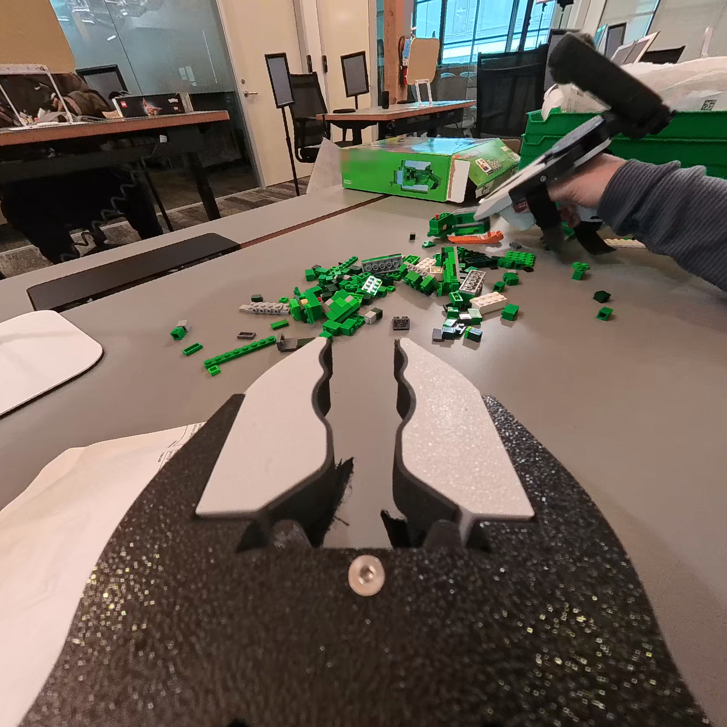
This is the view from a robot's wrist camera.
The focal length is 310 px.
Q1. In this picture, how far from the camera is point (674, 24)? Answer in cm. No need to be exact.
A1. 409 cm or so.

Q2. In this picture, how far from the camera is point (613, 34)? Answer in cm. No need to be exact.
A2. 324 cm or so.

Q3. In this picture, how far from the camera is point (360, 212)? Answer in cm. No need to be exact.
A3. 57 cm or so.

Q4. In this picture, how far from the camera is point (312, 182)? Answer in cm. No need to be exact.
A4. 261 cm or so.

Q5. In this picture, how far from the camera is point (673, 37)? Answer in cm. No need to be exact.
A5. 413 cm or so.

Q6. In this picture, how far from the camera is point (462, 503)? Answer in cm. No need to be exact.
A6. 6 cm or so.

